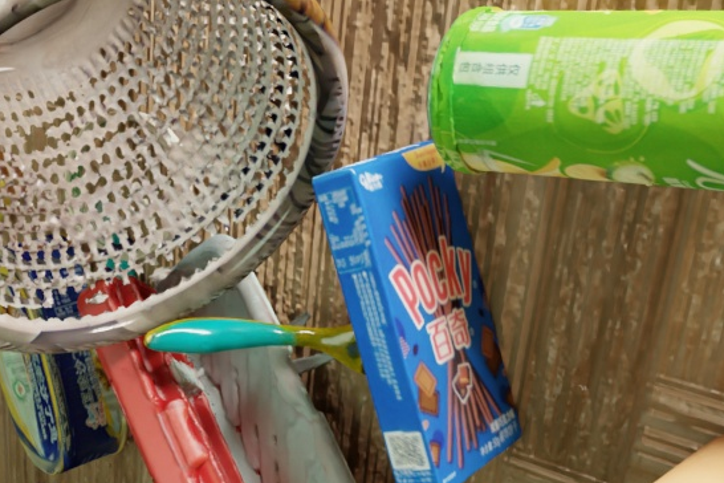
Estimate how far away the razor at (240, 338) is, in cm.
63.7
